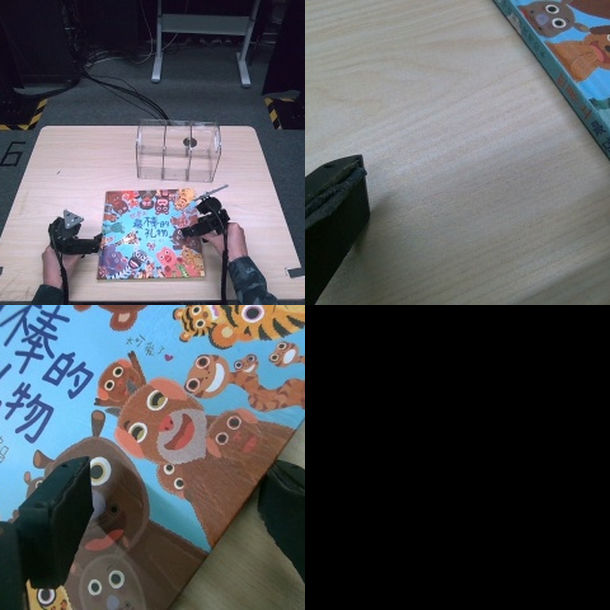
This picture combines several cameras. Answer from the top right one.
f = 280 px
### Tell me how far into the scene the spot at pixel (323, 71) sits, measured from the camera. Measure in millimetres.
131 mm

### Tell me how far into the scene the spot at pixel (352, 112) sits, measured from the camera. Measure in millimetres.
119 mm

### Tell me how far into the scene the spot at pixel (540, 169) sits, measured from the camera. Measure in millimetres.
102 mm

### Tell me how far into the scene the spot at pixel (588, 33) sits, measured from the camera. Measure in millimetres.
126 mm

